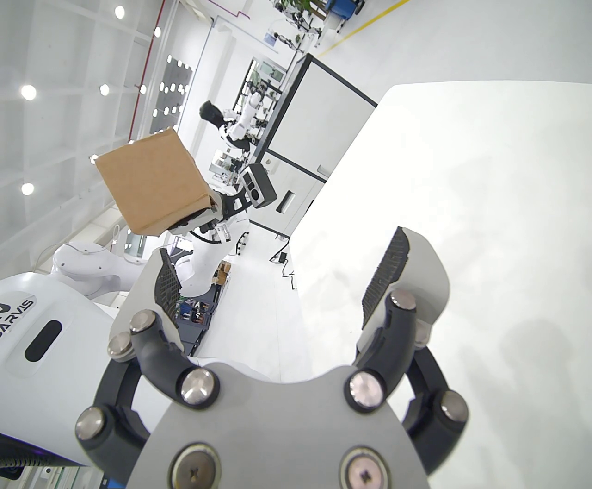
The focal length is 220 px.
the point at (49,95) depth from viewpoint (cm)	360
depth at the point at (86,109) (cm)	452
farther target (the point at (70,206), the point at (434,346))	point at (70,206)
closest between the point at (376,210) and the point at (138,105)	point at (376,210)
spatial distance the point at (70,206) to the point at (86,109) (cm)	234
